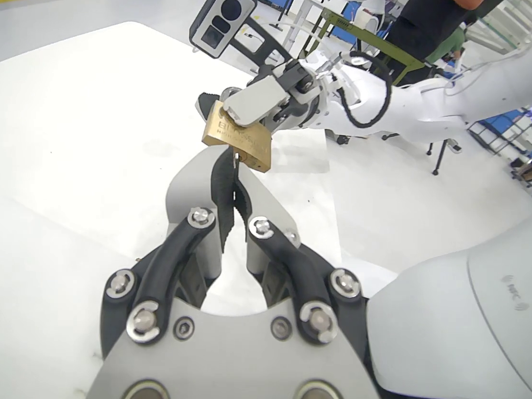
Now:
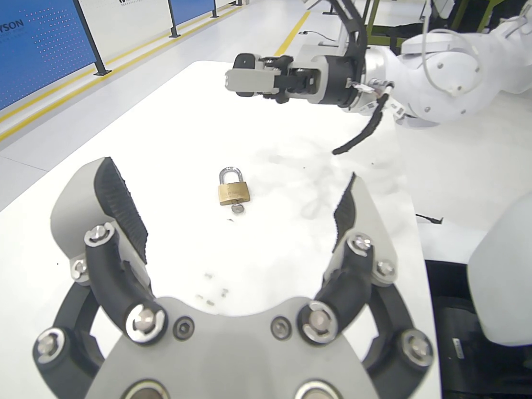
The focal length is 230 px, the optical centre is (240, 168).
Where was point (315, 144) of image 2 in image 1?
hidden
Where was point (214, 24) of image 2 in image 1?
out of view
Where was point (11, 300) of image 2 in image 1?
out of view
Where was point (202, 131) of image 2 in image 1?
[125, 113]
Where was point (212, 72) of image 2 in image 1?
[151, 39]
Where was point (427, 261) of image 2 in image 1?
hidden
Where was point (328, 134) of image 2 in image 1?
hidden
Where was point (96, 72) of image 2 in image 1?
out of view
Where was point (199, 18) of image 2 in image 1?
out of view
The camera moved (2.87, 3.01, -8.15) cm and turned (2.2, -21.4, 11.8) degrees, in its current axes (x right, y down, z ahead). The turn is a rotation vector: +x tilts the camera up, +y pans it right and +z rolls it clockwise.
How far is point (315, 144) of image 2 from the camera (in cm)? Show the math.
In image 1: hidden, so can't triangulate
Estimated depth ≈ 43.2 cm
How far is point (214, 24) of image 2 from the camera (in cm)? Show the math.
In image 1: out of view, so can't triangulate
Estimated depth ≈ 386.2 cm
